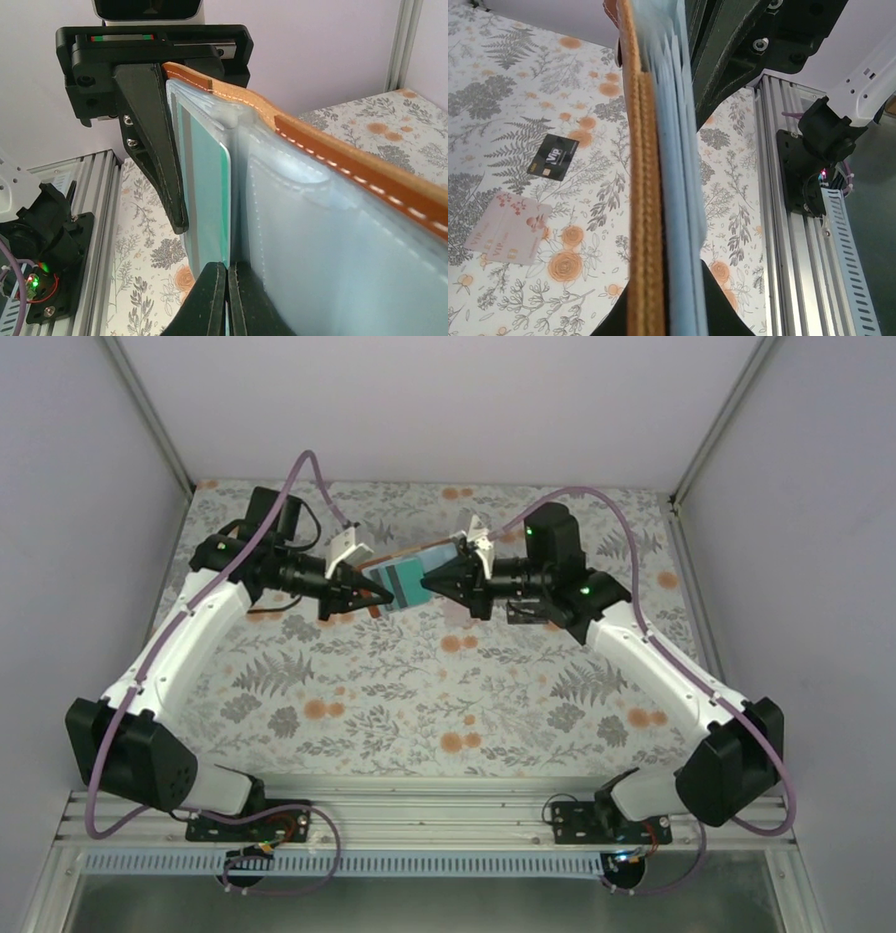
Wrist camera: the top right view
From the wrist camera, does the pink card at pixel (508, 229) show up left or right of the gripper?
left

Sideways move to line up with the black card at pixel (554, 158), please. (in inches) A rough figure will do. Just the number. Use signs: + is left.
+7

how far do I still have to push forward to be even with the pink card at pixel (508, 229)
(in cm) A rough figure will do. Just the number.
24

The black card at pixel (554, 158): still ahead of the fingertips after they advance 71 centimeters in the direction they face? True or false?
false

